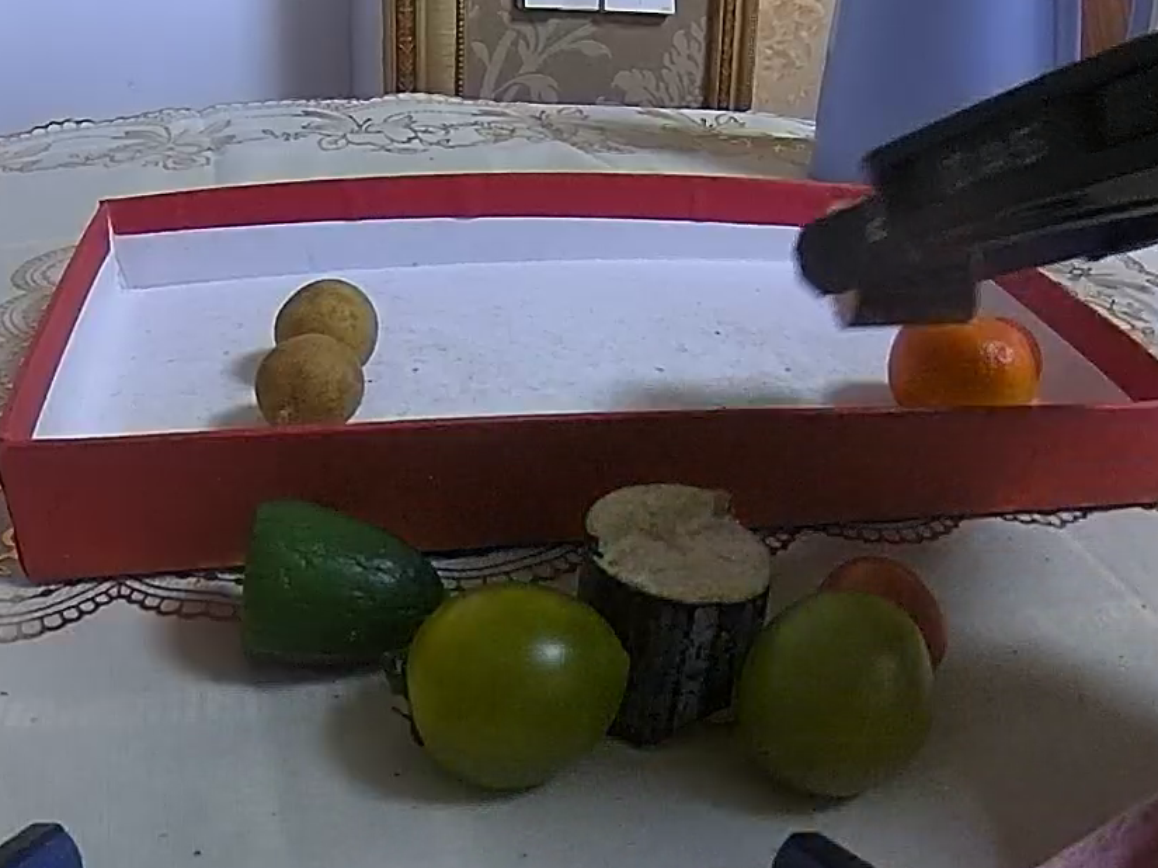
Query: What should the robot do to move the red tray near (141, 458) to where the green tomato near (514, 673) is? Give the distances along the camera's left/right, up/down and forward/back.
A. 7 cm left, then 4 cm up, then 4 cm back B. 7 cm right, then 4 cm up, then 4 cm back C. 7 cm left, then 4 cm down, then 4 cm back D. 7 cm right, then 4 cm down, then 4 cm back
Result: D.
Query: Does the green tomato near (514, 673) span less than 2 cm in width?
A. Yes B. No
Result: B.
